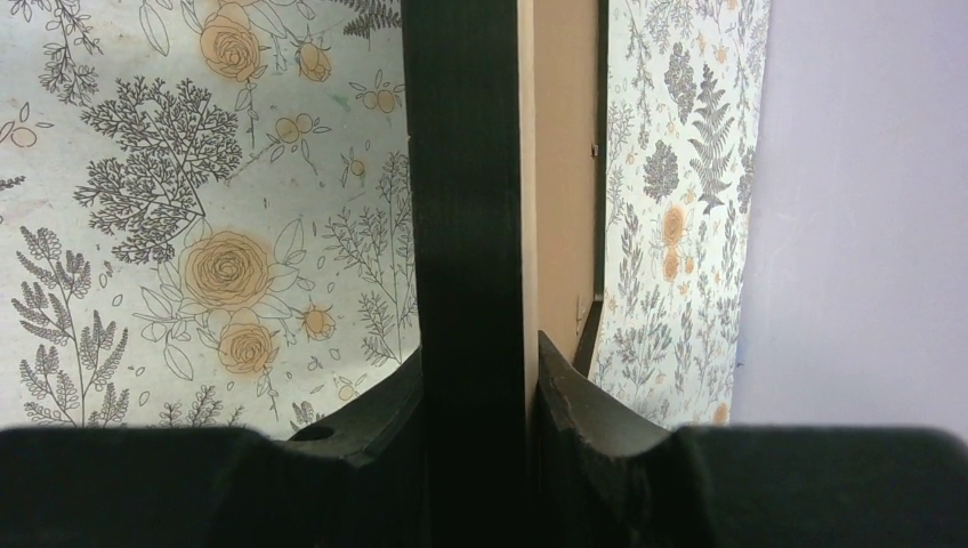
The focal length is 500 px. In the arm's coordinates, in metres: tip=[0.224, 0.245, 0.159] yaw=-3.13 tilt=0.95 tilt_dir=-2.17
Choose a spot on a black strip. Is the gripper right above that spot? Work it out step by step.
Black strip: at (458, 33)
Going straight down, the gripper lands at: (309, 281)
Gap right in the picture ~ -0.039 m (as if seen from straight overhead; perspective puts the point's pixel right of the landing spot)
Gap up in the picture ~ 0.067 m
Picture right, in the arm's axes = (cos(yaw), sin(yaw)) = (cos(-3.13), sin(-3.13)) = (-1.000, -0.012)
Picture up, in the arm's axes = (-sin(yaw), cos(yaw)) = (0.012, -1.000)
Move = gap right * picture right + gap up * picture up = -0.039 * (-1.000, -0.012) + 0.067 * (0.012, -1.000) = (0.040, -0.067) m
New position = tip + move = (0.224, 0.245) + (0.040, -0.067) = (0.264, 0.178) m
Length of the move = sqrt(0.040**2 + (-0.067)**2) = 0.078 m
Lined up (within 0.02 m)? 0.078 >= 0.02, so no
